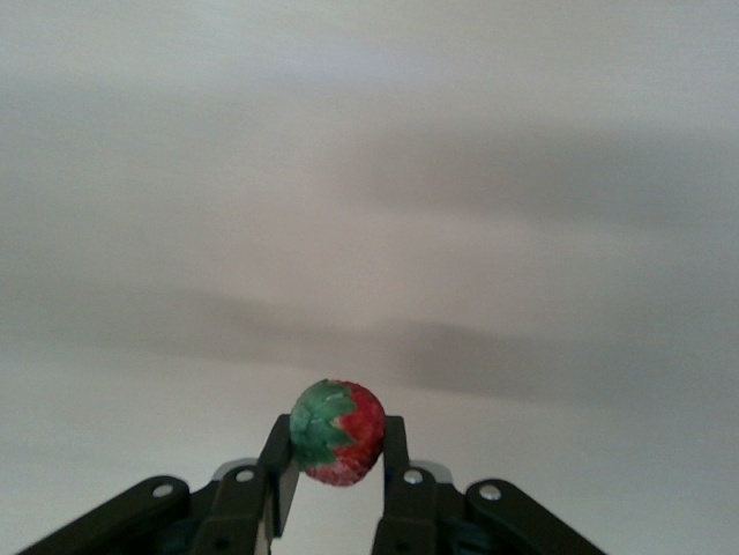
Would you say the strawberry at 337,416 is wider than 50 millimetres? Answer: no
